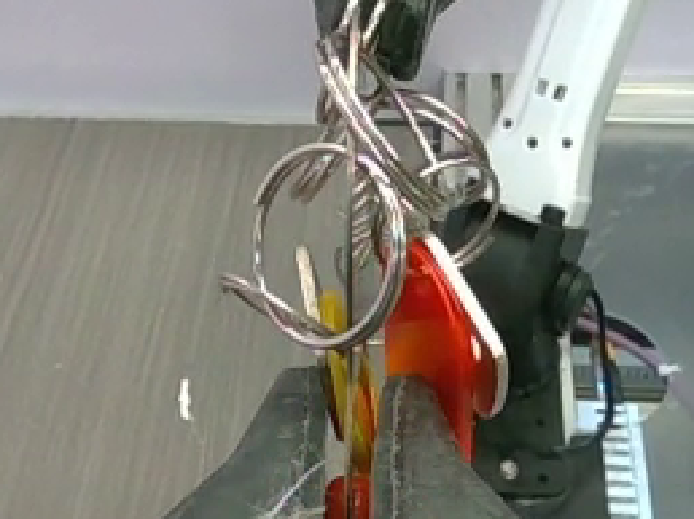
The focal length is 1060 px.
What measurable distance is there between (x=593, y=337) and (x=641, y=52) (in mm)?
293

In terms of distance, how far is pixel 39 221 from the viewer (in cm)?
79.7

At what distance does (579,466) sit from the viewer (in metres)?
0.631

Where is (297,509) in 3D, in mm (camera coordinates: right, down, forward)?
(-4, 22, 94)

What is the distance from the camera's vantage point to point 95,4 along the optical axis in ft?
2.838

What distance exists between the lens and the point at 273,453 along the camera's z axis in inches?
4.28

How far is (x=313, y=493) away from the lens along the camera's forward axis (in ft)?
0.324

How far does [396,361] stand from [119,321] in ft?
2.001

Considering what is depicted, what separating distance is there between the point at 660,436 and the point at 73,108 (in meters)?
0.556

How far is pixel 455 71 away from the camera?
89.6 cm

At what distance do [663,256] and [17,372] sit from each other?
0.452m

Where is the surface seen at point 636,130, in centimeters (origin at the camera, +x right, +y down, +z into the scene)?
(23.2, -10.3, 84.4)

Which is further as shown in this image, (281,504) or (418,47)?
(418,47)

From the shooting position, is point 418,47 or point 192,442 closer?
point 418,47

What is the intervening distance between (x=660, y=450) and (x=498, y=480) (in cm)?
10.4

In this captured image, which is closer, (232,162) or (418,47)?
(418,47)

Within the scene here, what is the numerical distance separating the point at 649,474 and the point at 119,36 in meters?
0.551

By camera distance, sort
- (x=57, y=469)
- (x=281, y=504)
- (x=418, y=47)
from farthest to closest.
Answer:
(x=57, y=469) > (x=418, y=47) > (x=281, y=504)

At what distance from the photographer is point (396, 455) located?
0.353ft

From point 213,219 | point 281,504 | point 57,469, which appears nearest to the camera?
point 281,504

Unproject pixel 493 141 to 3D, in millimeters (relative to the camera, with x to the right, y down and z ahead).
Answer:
(79, -64, 568)

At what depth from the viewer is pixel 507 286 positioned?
56.0 cm

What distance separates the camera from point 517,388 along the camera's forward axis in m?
0.643
